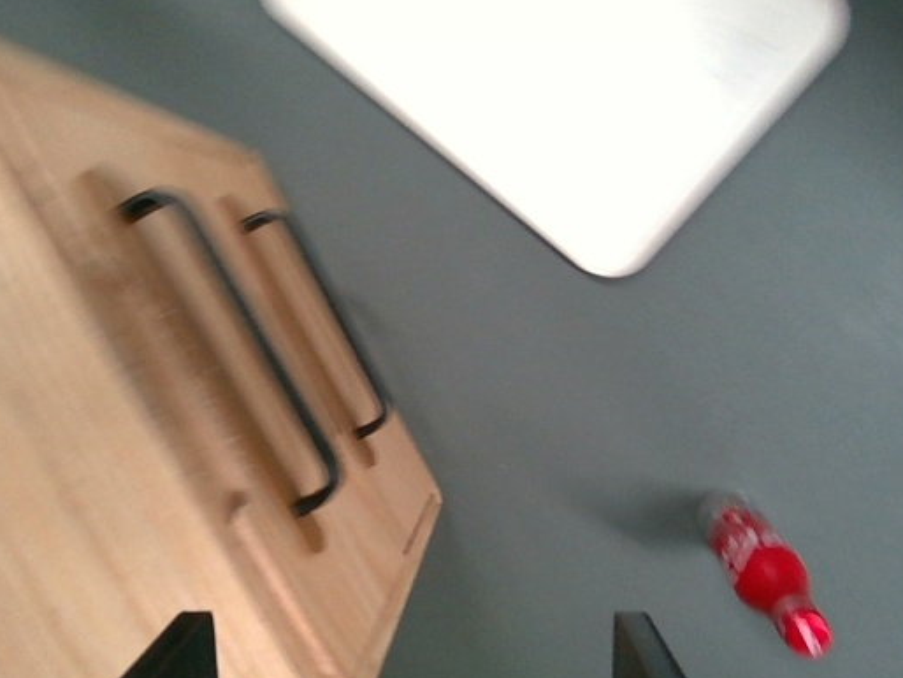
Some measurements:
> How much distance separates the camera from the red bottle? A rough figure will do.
Around 47 centimeters.
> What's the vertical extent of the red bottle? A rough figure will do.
It stands 19 centimeters high.
